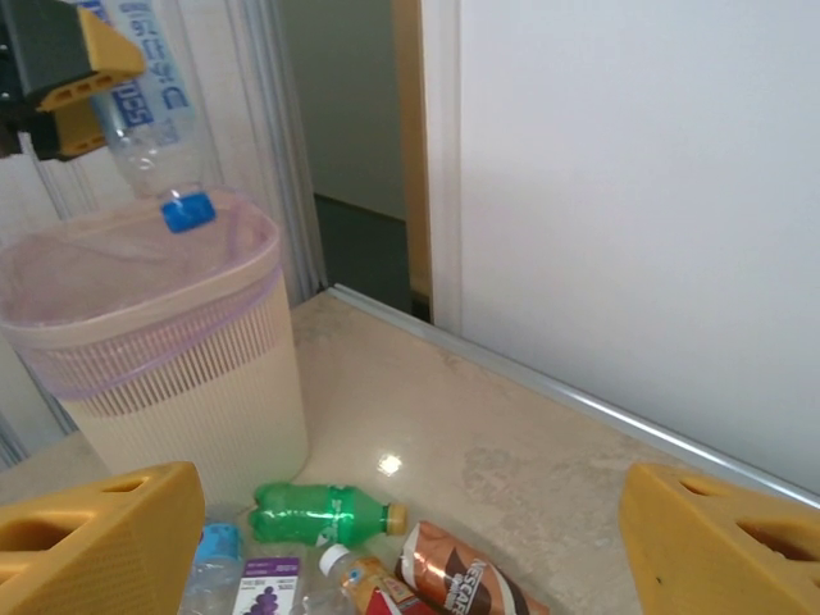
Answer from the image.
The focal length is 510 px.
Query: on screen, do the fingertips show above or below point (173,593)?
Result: Above.
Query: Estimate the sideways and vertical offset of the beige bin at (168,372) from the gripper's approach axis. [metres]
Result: Left 0.212m and down 0.177m.
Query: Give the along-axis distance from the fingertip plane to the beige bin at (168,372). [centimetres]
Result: Approx. 29.3cm.
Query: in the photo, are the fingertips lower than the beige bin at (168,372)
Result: Yes.
